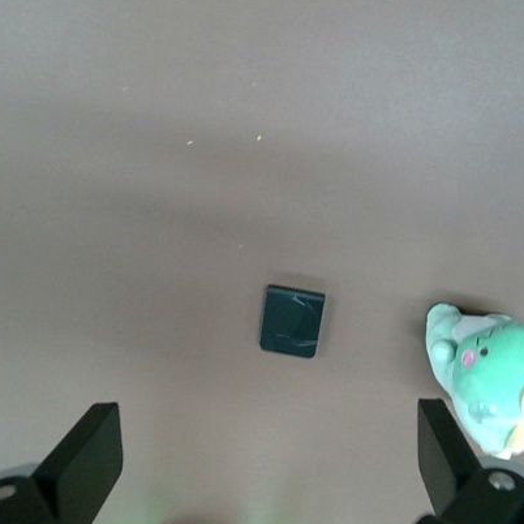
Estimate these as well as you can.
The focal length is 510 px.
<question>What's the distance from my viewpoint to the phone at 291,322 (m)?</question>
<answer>About 0.625 meters from the camera.</answer>
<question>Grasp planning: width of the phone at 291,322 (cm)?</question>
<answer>I'd estimate 7.3 centimeters.</answer>
